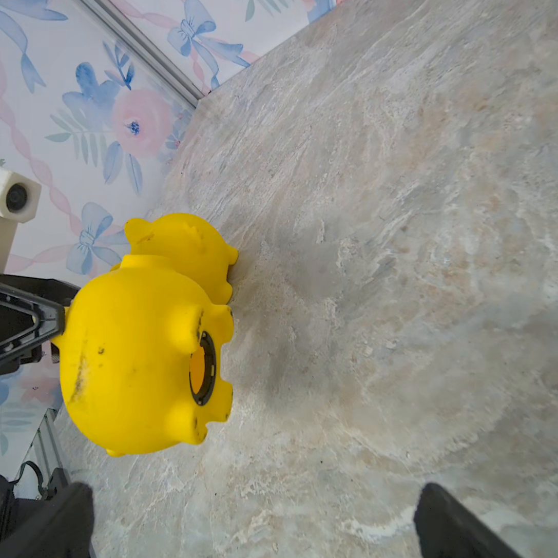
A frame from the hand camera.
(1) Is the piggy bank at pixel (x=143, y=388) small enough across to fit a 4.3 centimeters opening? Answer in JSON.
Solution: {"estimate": false}
